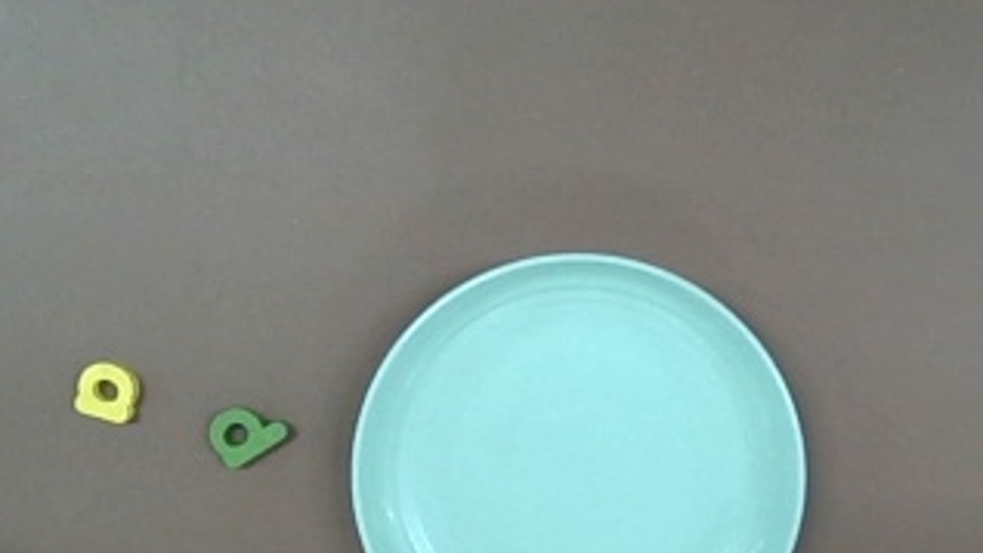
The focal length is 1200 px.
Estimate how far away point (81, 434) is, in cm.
54.4
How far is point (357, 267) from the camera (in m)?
0.53
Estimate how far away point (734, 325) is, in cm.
52.3
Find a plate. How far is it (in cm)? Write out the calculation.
Pixel: (582, 440)
Edges: (353, 475), (805, 475)
Apparent size = 805 - 353 = 452 px
Actual size ~ 20.0 cm
Distance = focal length * actual size / apparent size = 1200 * 20.0 / 452 = 53.1 cm
